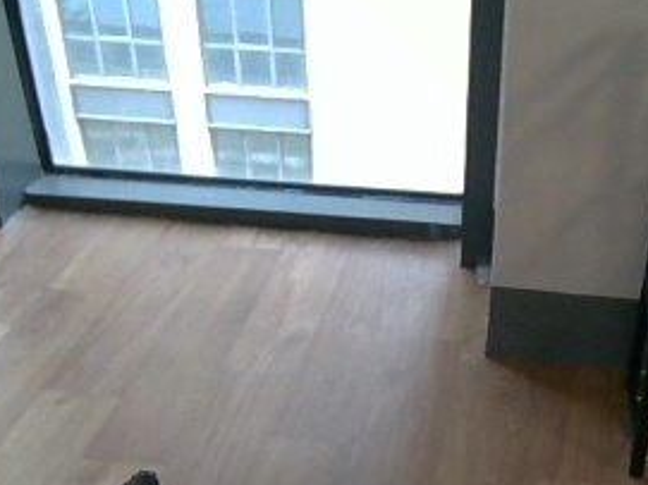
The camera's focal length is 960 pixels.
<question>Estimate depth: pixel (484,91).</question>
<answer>1328 mm</answer>
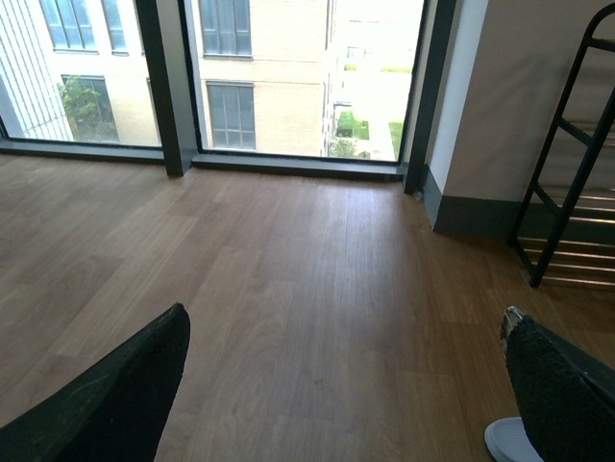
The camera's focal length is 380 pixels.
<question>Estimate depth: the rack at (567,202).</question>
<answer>786 mm</answer>
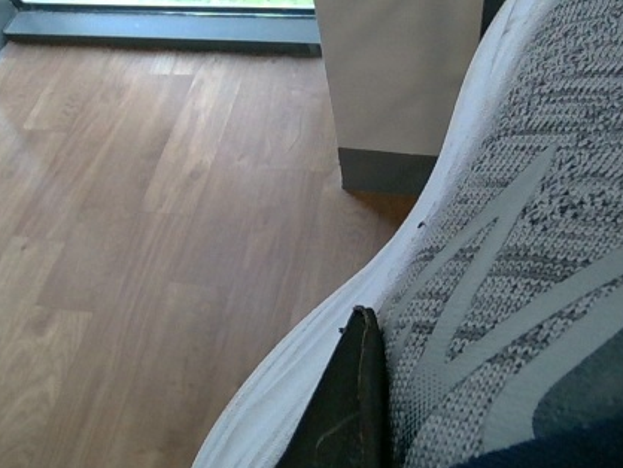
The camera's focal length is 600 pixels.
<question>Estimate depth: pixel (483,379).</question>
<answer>70 mm</answer>
